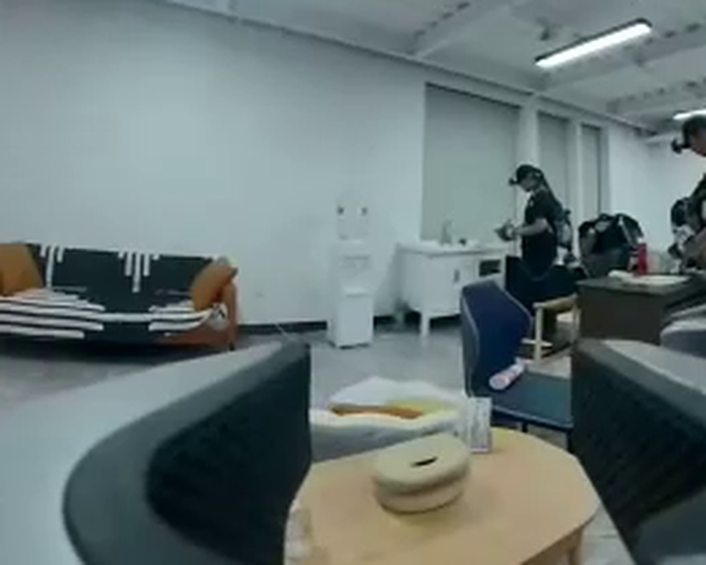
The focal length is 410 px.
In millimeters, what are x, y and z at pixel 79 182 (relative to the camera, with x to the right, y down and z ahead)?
(-2205, -650, 3081)

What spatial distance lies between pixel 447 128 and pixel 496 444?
389.6 centimetres

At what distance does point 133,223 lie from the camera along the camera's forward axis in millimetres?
3309

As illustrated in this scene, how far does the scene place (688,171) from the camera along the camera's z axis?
179.50 inches

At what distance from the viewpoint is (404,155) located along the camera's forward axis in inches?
161.82

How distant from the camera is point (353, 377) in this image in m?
2.976

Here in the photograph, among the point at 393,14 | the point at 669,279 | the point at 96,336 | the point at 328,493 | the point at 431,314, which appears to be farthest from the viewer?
the point at 431,314

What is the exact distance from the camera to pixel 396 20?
332.6 centimetres

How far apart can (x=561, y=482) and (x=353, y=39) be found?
383.1 centimetres

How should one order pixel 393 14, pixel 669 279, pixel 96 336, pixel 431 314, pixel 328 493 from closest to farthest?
pixel 328 493, pixel 669 279, pixel 96 336, pixel 393 14, pixel 431 314

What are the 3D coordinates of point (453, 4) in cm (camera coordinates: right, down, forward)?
(77.4, -236.0, 286.2)

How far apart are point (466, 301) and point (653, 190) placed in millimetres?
5364

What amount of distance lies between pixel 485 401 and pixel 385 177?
10.628 feet

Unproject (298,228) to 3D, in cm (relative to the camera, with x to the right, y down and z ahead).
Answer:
(-50.2, -48.1, 383.2)

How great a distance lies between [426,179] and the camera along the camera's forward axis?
4251mm

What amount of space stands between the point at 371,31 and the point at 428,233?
2232mm

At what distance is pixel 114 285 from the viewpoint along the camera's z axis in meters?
3.227

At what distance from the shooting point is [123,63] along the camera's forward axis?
3.000m

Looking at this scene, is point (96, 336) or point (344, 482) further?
point (96, 336)

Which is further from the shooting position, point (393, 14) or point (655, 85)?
point (655, 85)

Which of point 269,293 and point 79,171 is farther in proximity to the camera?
point 269,293

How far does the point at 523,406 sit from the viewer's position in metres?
1.473

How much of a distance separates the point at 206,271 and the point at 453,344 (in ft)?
6.977
